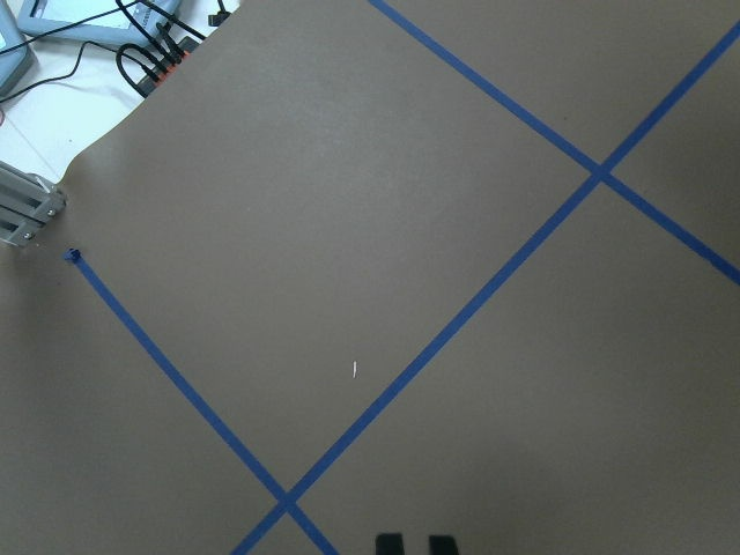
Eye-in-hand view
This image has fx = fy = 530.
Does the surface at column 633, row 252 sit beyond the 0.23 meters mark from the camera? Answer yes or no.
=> Yes
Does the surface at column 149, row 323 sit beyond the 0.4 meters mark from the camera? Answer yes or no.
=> Yes
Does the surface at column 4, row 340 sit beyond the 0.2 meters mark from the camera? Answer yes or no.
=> Yes
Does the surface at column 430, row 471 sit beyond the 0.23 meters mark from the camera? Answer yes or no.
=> Yes
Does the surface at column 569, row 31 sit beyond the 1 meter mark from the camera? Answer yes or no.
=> No
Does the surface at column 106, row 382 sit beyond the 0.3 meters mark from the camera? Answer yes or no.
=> Yes
